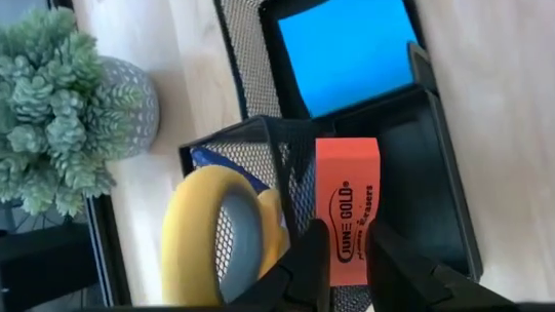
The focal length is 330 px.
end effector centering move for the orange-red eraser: Right by 1 millimeter and up by 10 millimeters.
